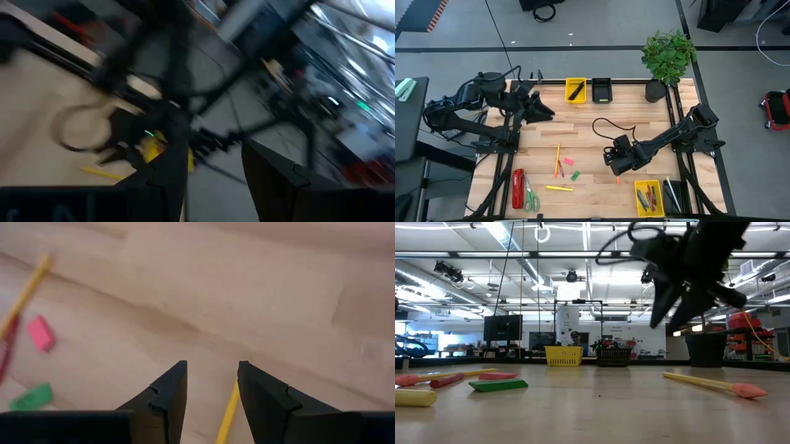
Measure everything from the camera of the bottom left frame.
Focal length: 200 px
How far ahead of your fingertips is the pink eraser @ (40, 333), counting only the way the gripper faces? ~5.0 in
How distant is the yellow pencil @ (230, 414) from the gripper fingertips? ~3.2 in
